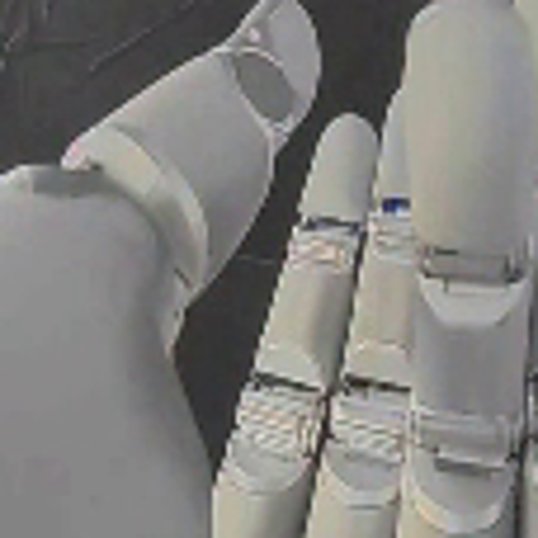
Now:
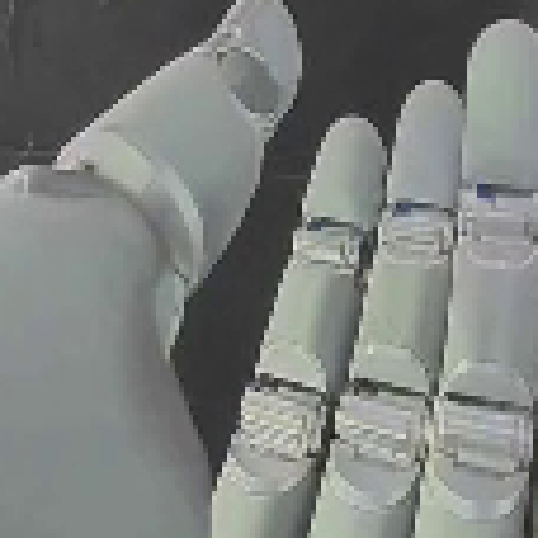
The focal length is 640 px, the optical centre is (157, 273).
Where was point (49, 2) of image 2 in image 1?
[39, 61]
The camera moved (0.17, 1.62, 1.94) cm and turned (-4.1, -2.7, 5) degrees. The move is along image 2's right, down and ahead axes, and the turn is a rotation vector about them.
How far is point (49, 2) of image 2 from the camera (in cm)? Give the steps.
Match in image 1: (39, 61)
Lens distortion: too large to triangulate
Estimated depth ≈ 110.3 cm
